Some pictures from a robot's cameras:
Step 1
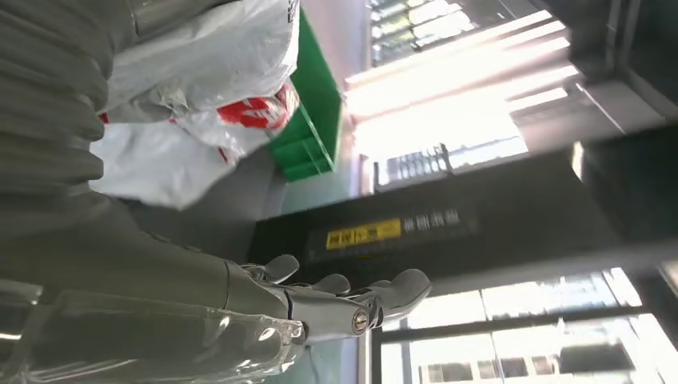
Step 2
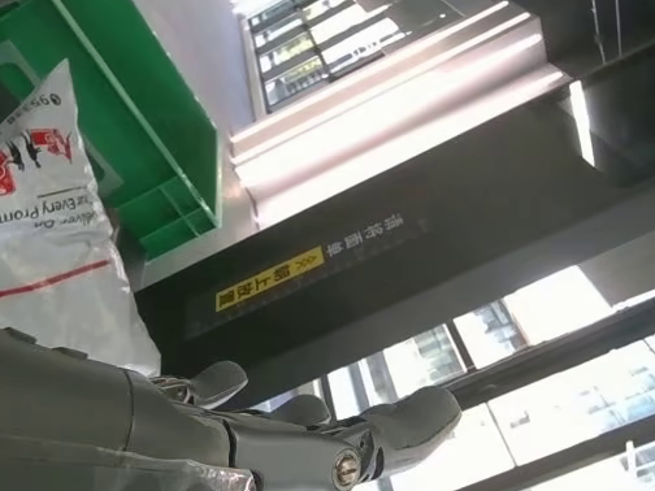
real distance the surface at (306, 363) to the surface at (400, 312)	7.3 centimeters.
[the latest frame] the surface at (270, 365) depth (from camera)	37.6 centimeters.
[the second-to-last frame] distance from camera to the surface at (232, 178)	47.8 centimeters.
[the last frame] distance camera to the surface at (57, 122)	33.5 centimeters.
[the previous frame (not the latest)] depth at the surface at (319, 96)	82.1 centimeters.
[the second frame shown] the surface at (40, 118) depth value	33.0 centimeters.
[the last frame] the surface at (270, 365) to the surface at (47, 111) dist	21.2 centimeters.
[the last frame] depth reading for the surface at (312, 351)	37.6 centimeters.
